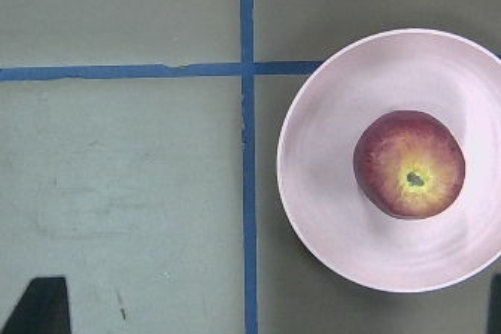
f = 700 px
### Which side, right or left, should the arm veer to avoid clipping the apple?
left

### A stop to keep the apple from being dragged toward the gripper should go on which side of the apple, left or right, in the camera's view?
left

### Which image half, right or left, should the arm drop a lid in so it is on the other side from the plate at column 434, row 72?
left

